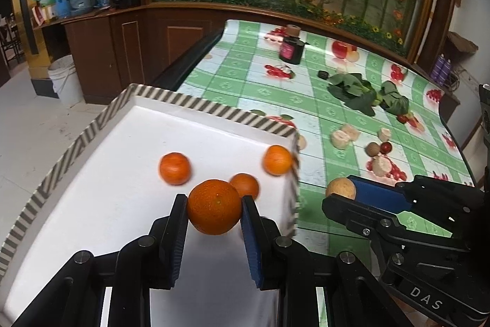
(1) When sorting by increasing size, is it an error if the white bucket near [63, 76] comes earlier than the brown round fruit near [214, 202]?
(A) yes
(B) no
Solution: (A) yes
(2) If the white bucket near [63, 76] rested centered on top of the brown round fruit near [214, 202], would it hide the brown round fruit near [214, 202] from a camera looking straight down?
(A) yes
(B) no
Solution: (A) yes
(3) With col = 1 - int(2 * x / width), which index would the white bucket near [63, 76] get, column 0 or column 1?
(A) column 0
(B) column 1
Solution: (B) column 1
